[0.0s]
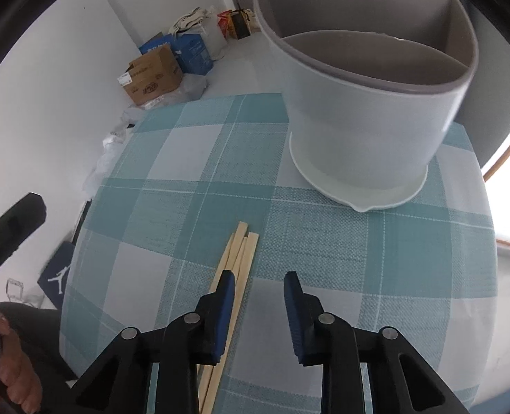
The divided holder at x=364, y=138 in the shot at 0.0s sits 8.3 cm from the camera.
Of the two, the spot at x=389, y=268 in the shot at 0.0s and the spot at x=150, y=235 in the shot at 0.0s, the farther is the spot at x=150, y=235 in the shot at 0.0s.
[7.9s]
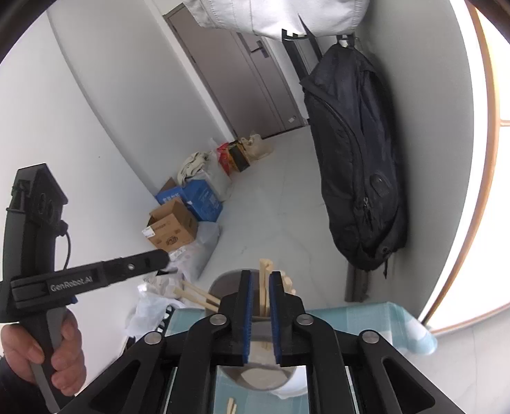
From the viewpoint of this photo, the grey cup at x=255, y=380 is 17.3 cm away.
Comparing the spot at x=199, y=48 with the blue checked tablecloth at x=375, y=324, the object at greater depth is the spot at x=199, y=48.
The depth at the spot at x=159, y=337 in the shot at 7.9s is 5.8 cm.
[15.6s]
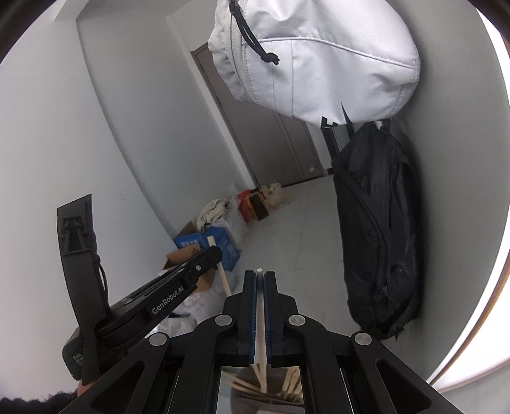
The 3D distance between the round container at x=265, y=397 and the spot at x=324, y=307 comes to 78.9 cm.
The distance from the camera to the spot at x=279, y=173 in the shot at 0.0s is 16.1 cm.
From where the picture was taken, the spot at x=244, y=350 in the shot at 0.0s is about 10.9 cm away.
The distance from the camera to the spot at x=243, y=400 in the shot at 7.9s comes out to 22.4 cm.
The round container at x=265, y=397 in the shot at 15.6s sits 17.9 cm from the camera.
